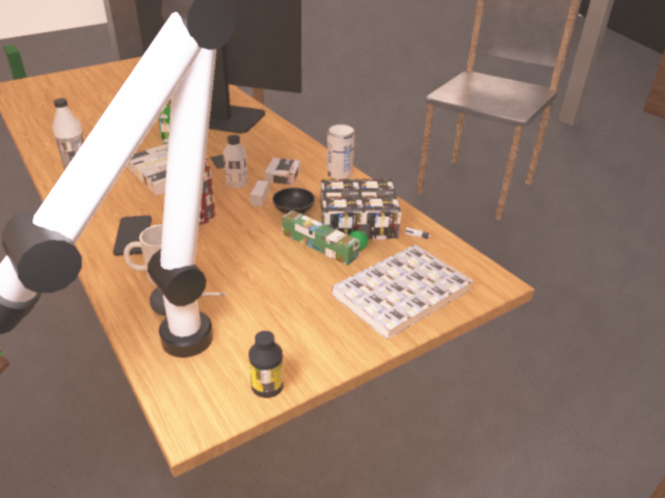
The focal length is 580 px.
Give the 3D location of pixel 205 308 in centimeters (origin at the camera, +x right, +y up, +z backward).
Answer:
(-23.5, -11.0, -105.8)

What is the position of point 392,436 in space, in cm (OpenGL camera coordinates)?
(16.6, -52.7, -164.9)

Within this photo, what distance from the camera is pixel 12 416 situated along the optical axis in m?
1.644

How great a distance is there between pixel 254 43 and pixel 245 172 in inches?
16.48

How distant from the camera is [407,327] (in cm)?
103.5

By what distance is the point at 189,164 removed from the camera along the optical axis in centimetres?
79.3

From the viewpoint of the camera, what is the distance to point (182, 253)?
2.823 feet

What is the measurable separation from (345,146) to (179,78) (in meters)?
0.741

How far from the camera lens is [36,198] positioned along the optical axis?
2.630 m

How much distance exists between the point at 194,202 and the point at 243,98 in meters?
1.151

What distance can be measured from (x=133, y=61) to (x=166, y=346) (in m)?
1.592

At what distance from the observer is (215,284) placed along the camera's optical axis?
1115mm

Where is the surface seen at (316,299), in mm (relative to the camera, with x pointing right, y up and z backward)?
(-31, -95, -1089)

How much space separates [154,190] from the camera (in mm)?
1380

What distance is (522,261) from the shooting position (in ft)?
7.650

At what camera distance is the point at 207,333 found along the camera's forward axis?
3.151ft

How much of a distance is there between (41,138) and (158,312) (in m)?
0.920
